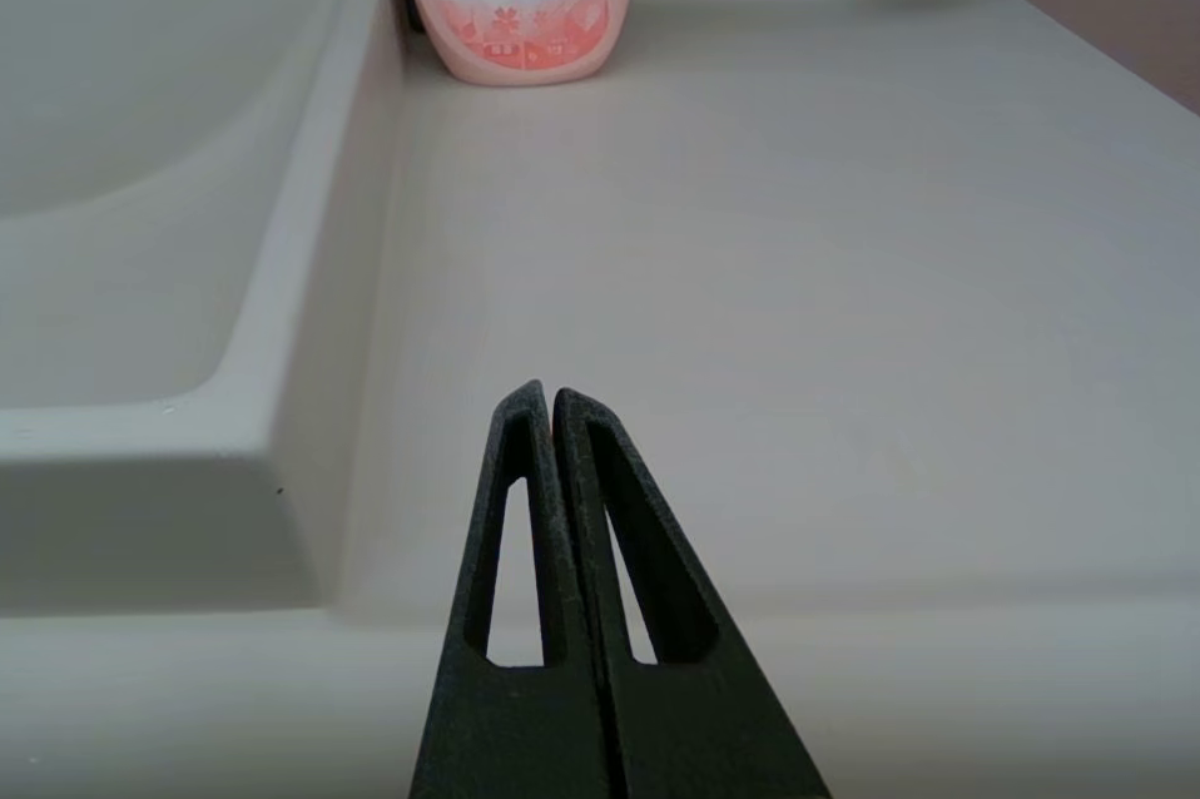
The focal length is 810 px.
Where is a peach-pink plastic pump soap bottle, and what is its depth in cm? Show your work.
Location: (520, 33)
Edges: (430, 40), (616, 40)
Size in pixels = 616 - 430 = 186 px
True size: about 9.0 cm
Depth = focal length * true size / size in pixels = 810 * 9.0 / 186 = 39.2 cm
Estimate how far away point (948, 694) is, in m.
0.18
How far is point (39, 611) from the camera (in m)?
0.20
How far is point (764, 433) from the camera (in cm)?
24.1
